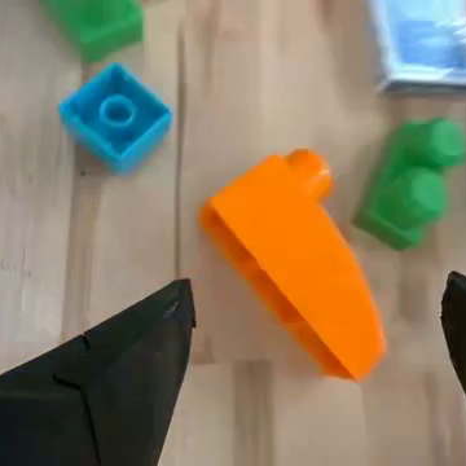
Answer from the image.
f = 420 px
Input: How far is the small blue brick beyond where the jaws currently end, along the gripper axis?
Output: approximately 0.086 m
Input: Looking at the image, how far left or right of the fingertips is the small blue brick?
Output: 0.082 m to the left
